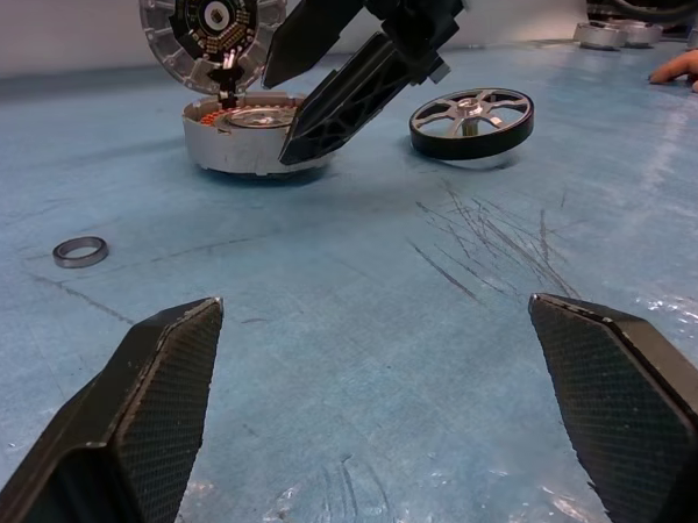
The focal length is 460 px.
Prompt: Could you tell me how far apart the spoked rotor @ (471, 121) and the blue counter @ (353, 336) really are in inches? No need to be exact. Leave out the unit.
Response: 9

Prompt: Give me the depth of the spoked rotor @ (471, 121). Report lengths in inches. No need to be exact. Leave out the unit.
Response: 13

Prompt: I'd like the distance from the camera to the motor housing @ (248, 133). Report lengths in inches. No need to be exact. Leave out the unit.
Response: 10

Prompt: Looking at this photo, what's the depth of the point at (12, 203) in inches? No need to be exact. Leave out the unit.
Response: 9

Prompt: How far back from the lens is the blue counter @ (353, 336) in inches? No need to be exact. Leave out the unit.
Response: 6

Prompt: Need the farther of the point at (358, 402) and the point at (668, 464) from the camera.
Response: point at (358, 402)

